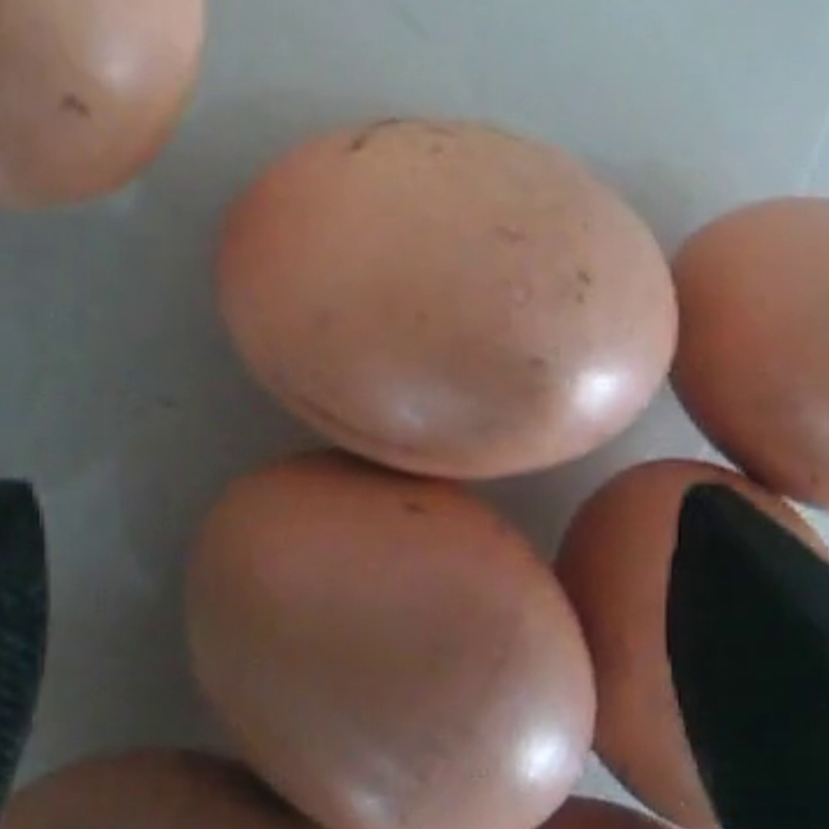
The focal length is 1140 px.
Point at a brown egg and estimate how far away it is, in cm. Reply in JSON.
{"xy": [392, 663], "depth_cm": 12.2}
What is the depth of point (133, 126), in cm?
10.7
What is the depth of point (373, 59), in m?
0.160
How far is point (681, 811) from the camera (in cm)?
14.6
